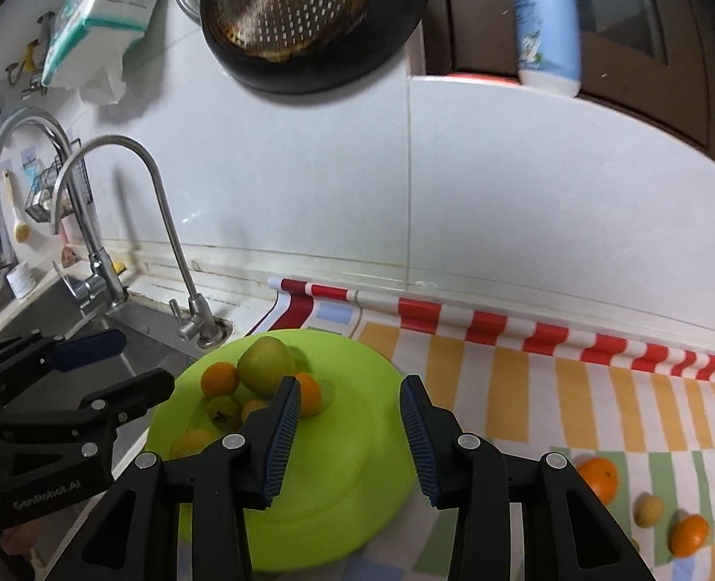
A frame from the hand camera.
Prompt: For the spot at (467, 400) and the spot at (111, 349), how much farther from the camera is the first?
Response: about 9 cm

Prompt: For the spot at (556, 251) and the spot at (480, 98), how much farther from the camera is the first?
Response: about 4 cm

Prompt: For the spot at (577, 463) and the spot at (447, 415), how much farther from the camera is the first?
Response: about 8 cm

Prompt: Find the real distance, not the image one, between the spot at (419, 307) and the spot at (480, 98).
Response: about 20 cm

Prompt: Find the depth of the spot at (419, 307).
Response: about 29 cm

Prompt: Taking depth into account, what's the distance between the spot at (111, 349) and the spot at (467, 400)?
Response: about 27 cm

